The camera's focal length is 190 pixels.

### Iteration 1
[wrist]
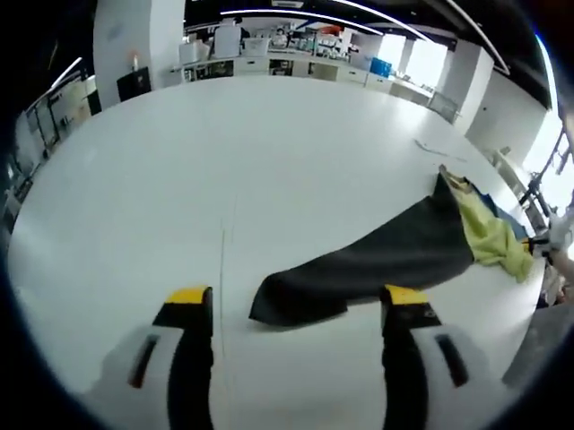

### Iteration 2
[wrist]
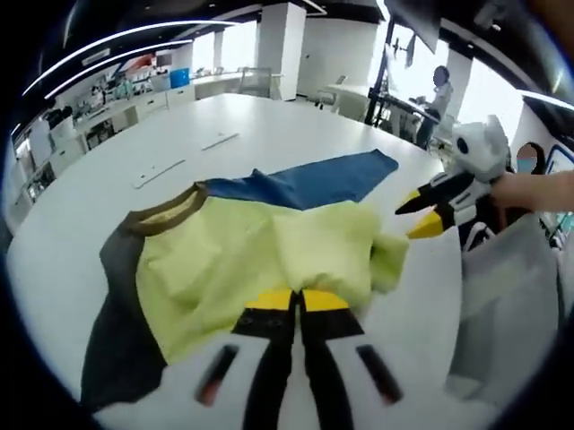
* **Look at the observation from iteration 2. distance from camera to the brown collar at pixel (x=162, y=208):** 235 mm
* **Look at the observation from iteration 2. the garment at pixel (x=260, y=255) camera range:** 188 mm
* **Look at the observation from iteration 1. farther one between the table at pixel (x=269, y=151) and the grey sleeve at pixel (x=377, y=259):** the table
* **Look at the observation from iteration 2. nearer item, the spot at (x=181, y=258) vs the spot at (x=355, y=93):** the spot at (x=181, y=258)
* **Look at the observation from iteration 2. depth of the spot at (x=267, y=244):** 196 mm
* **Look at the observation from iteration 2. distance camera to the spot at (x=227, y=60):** 3913 mm
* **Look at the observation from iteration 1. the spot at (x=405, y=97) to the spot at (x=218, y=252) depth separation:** 2098 mm
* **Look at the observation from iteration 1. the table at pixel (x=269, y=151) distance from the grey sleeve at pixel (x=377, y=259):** 223 mm
